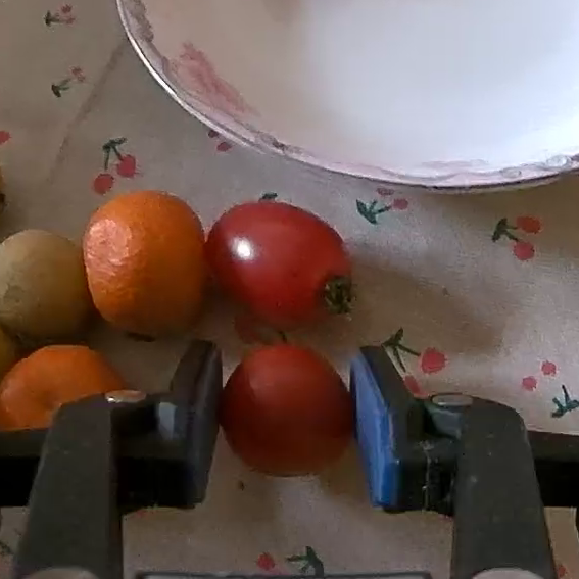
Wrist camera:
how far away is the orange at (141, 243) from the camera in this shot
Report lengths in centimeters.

17.3cm

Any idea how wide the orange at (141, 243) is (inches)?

1.1in

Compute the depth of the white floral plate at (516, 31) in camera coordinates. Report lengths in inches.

8.6in

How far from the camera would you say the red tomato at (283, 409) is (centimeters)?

12.7cm

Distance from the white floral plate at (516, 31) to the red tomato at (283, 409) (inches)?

5.6in

